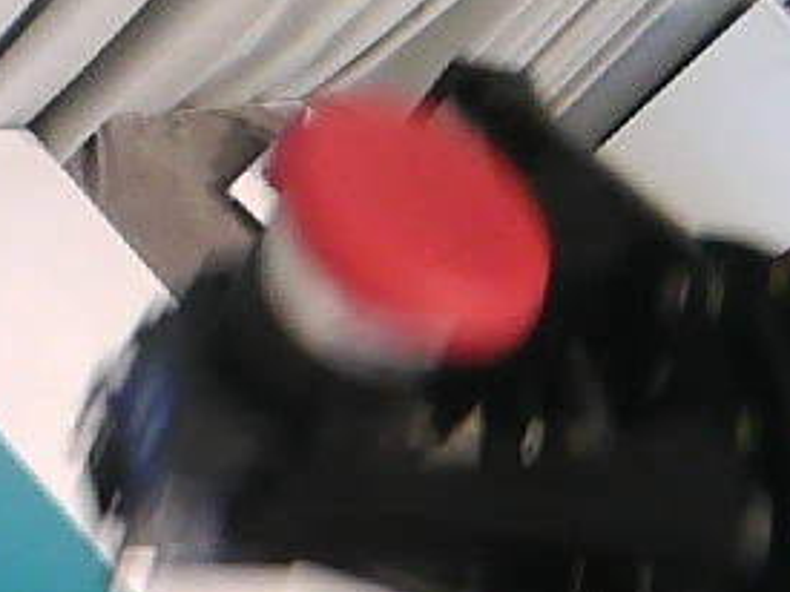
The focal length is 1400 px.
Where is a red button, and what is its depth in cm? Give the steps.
Location: (420, 219)
Edges: (312, 114), (529, 331)
Apparent span = √((529 - 312)² + (331 - 114)²) = 307 px
True span ≈ 3.7 cm
Depth = focal length · true span / apparent span = 1400 · 3.7 / 307 = 16.9 cm
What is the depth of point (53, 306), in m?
0.933
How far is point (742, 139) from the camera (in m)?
2.373
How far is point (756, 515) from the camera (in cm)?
20.6
